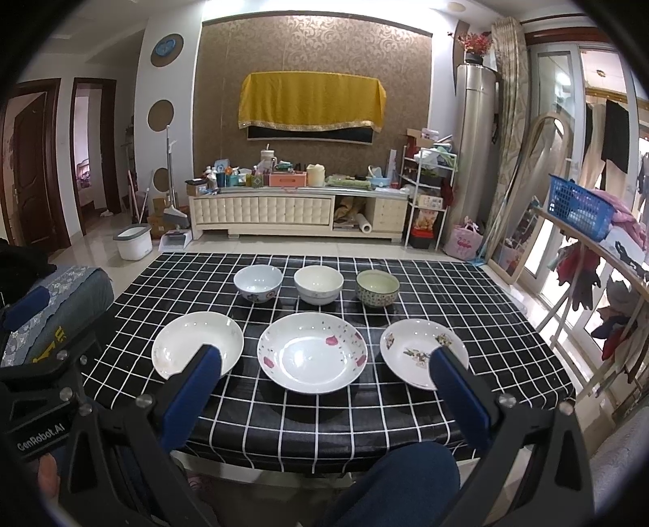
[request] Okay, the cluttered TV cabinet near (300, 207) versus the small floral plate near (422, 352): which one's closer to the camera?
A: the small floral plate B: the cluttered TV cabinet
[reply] A
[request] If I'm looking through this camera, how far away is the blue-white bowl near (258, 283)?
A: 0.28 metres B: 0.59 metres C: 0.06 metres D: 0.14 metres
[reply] B
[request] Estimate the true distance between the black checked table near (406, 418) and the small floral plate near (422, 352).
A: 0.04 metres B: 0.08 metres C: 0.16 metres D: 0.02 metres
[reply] C
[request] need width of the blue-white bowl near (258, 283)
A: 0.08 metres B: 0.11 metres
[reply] B
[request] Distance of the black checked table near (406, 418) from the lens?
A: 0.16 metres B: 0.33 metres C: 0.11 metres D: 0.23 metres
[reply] B
